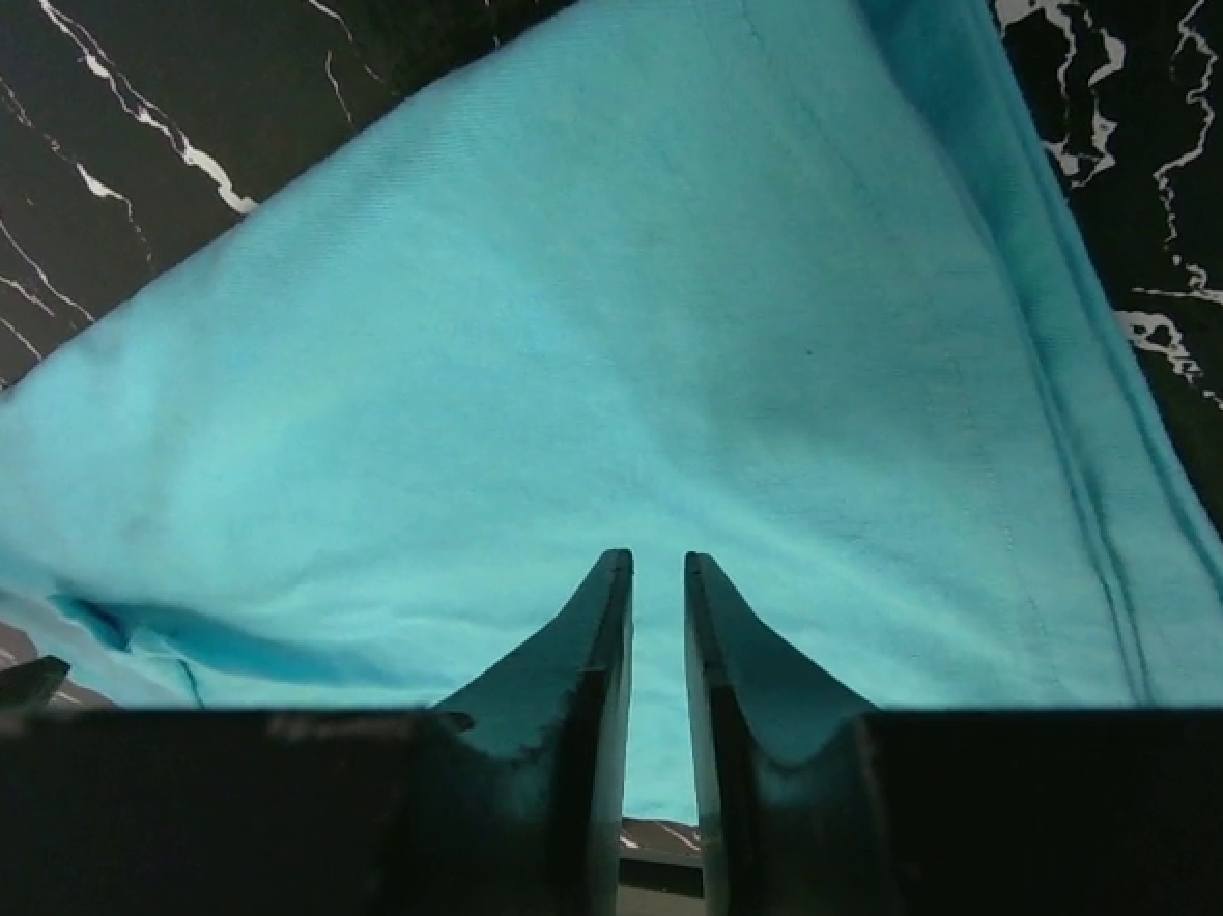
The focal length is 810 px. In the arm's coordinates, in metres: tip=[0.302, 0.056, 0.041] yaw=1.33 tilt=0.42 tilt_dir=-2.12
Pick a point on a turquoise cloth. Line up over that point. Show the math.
Turquoise cloth: pixel (720, 274)
Where the gripper would land: (715, 456)
Gap right in the image ≈ 0.000 m
Gap up in the image ≈ 0.044 m
Image right, in the arm's axes = (cos(yaw), sin(yaw)) = (cos(1.33), sin(1.33)) = (0.238, 0.971)
Image up, in the arm's axes = (-sin(yaw), cos(yaw)) = (-0.971, 0.238)
Move = gap right * image right + gap up * image up = 0.000 * (0.238, 0.971) + 0.044 * (-0.971, 0.238) = (-0.043, 0.010) m
Goal = tip + move = (0.302, 0.056) + (-0.043, 0.010) = (0.259, 0.066) m
Distance to move = sqrt((-0.043)^2 + 0.010^2) = 0.044 m
Lined up before moving (within 0.02 m)? 0.044 >= 0.02, so no
